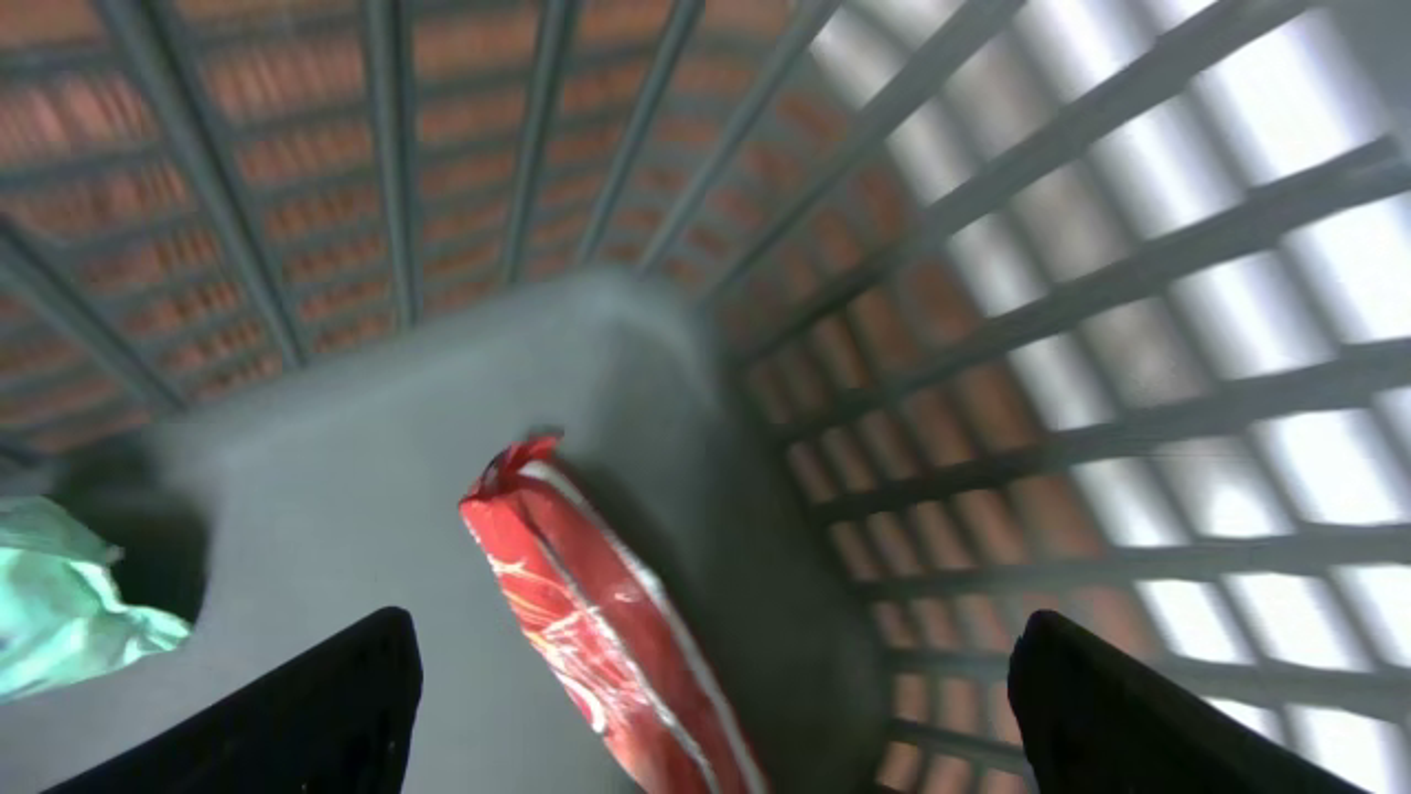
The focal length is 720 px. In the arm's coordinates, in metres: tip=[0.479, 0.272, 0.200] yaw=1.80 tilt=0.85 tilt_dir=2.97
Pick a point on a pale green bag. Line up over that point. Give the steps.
Pale green bag: pixel (76, 636)
Going straight down, the gripper lands at: (503, 634)
Offset right in the picture ≈ -0.110 m
Offset up in the picture ≈ -0.001 m
Picture right, in the arm's axes = (cos(yaw), sin(yaw)) = (cos(1.80), sin(1.80)) = (-0.227, 0.974)
Picture up, in the arm's axes = (-sin(yaw), cos(yaw)) = (-0.974, -0.227)
Move = offset right · picture right + offset up · picture up = -0.110 · (-0.227, 0.974) + (-0.001) · (-0.974, -0.227) = (0.026, -0.107) m
Target = tip + move = (0.479, 0.272) + (0.026, -0.107) = (0.505, 0.165) m
Length of the move = √(0.026² + (-0.107)²) = 0.110 m
Lined up before moving (within 0.02 m)? 0.110 ≥ 0.02, so no
